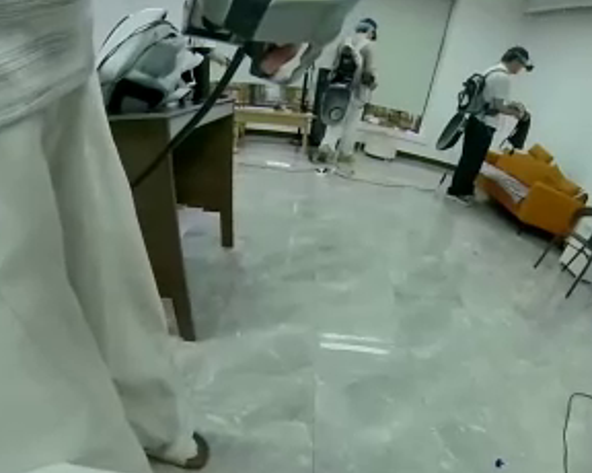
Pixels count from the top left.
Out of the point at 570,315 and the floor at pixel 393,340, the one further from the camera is the point at 570,315.
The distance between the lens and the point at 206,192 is 1.64 meters.
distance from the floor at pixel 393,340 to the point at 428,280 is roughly 0.61 meters
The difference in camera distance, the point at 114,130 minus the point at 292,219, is -1.39 meters.
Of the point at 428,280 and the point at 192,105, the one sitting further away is the point at 428,280.
